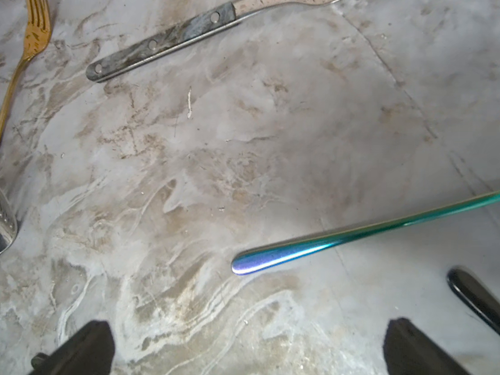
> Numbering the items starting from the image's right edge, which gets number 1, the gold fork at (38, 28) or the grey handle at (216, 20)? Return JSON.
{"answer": "the grey handle"}
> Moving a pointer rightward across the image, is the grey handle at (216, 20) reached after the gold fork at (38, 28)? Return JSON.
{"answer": "yes"}
